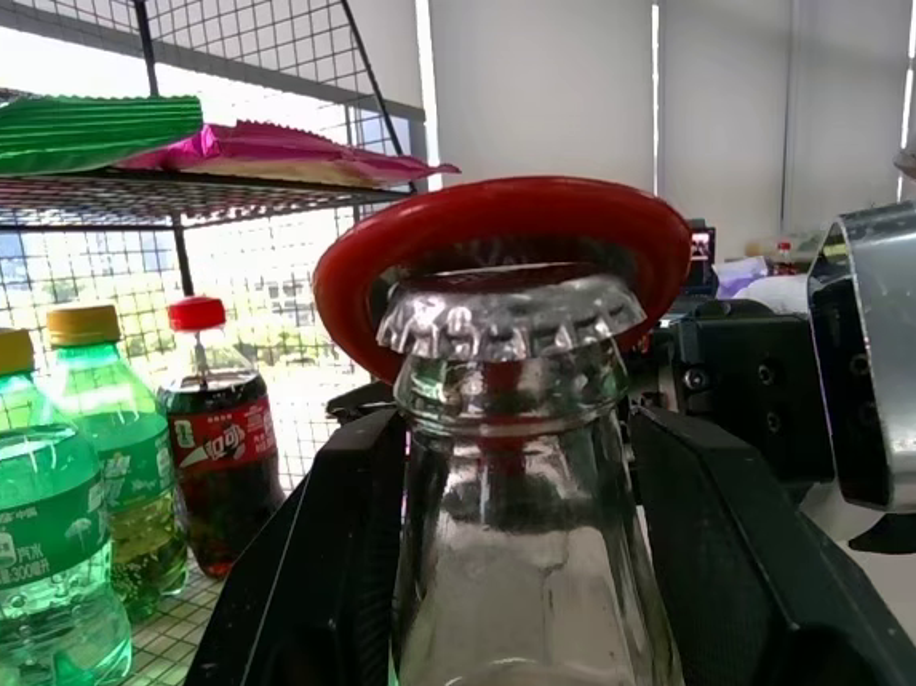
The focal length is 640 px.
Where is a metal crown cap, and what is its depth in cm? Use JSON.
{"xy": [502, 312], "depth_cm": 7.4}
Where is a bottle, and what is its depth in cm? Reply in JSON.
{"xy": [40, 622], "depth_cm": 24.0}
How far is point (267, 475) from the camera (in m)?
0.366
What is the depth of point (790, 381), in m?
0.121
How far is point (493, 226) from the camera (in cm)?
7.8
